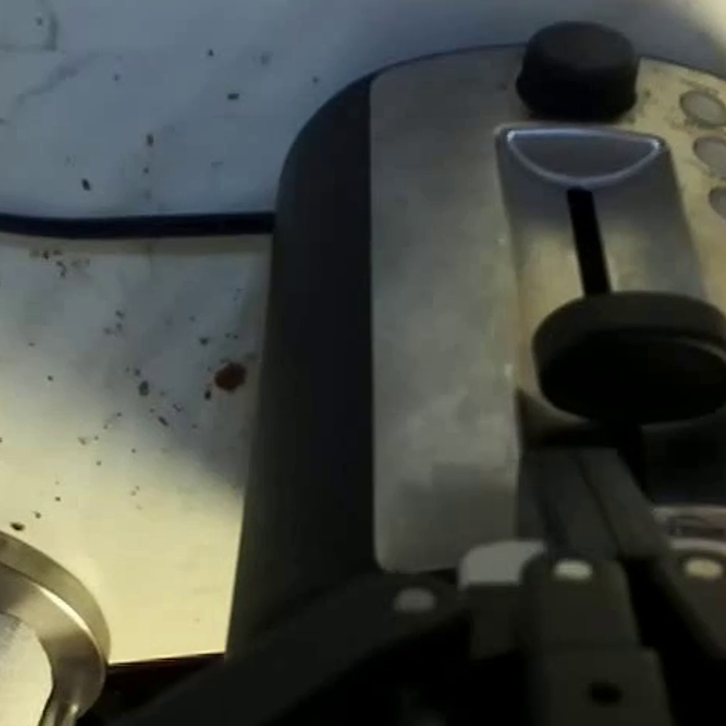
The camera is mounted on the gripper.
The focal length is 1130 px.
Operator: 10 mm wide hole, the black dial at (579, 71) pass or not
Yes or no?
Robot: no
